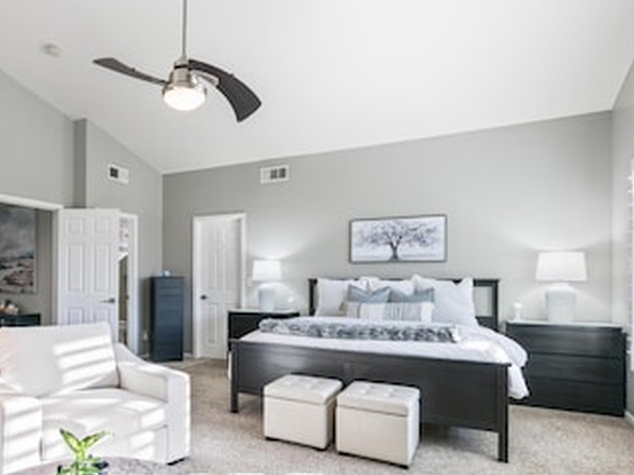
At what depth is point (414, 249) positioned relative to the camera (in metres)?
5.97

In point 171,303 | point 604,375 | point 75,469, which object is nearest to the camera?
point 75,469

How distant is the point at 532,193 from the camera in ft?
18.8

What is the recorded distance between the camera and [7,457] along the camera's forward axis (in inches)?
77.8

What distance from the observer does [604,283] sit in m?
5.43

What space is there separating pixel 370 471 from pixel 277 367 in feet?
4.09

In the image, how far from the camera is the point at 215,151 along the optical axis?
6.44 m

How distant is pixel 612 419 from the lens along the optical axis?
4.63 metres

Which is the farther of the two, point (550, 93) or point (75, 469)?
point (550, 93)

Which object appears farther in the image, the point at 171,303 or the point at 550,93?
the point at 171,303

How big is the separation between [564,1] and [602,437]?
3.36 metres

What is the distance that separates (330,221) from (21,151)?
3.90m

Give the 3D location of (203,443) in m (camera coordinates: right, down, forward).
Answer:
(-0.84, 1.53, 3.20)

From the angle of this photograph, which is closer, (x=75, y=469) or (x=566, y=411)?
(x=75, y=469)

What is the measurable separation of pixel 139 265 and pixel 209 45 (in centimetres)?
338

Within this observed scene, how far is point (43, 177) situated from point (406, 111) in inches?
168

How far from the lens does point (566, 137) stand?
5.66 metres

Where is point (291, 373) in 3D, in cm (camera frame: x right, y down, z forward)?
(-25, 117, 390)

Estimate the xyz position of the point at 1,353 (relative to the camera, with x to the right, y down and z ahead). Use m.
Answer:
(-2.01, 0.74, 2.53)

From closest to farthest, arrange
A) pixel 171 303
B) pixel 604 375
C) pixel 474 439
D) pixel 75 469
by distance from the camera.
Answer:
pixel 75 469 < pixel 474 439 < pixel 604 375 < pixel 171 303

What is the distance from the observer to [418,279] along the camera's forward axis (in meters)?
5.52

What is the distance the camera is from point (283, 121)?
578cm

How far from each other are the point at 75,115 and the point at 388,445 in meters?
5.22
